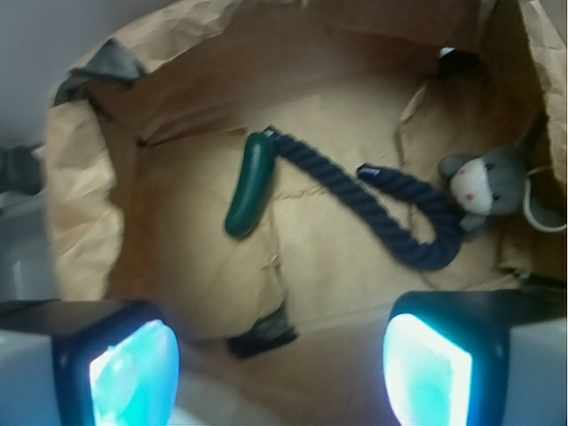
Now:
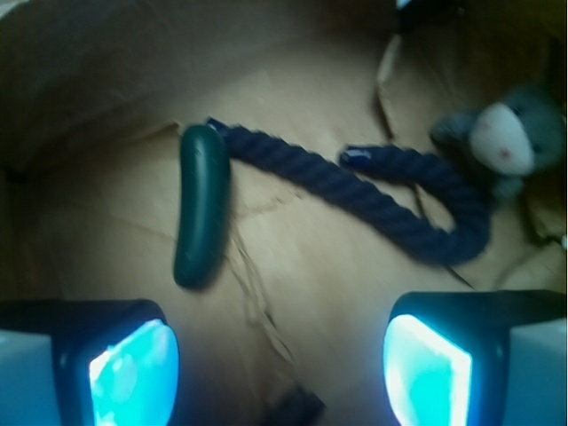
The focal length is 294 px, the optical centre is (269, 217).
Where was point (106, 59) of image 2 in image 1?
[210, 78]
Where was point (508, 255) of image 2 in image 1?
[475, 276]
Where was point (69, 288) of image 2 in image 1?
[160, 219]
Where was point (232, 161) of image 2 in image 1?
[279, 159]
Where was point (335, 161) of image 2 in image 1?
[353, 173]
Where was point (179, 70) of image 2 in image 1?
[257, 87]
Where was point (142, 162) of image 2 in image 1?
[220, 148]
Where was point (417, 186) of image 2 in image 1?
[413, 205]
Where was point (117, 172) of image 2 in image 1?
[203, 151]
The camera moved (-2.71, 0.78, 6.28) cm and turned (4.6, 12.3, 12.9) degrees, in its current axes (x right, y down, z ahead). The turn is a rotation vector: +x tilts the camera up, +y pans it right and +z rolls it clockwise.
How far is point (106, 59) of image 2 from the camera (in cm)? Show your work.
Same point in image 1: (210, 78)
Lens distortion: too large to triangulate
Estimated depth ≈ 12.5 cm
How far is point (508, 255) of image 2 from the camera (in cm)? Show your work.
Same point in image 1: (475, 276)
Lens distortion: too large to triangulate
Estimated depth ≈ 15.1 cm
